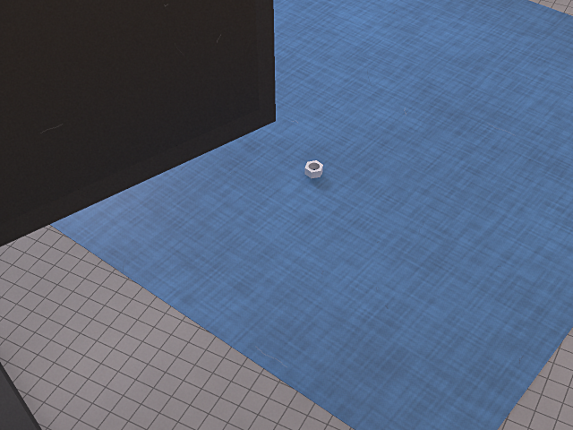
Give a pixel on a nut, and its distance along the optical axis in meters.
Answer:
[312,167], 0.520 meters

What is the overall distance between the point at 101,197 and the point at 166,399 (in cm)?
10.7

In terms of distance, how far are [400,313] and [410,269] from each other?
0.101ft

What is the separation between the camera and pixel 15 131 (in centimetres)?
31.2

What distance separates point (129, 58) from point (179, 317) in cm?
16.0

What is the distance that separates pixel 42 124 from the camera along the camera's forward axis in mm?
318

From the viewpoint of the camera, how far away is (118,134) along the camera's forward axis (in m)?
0.342

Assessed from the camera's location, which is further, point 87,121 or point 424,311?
point 424,311

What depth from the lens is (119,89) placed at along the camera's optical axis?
33.0cm

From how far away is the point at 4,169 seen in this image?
31.9 cm

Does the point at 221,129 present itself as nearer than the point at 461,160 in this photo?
Yes

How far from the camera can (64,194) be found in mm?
343

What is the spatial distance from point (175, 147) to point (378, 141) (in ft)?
0.664

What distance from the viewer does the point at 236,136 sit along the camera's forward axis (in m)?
0.384

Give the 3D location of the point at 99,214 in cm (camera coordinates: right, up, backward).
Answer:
(-10.4, 0.0, -49.5)

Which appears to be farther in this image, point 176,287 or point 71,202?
point 176,287

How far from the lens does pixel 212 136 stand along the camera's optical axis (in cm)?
37.5

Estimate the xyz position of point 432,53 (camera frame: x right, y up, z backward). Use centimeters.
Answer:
(10.0, 11.1, -60.8)
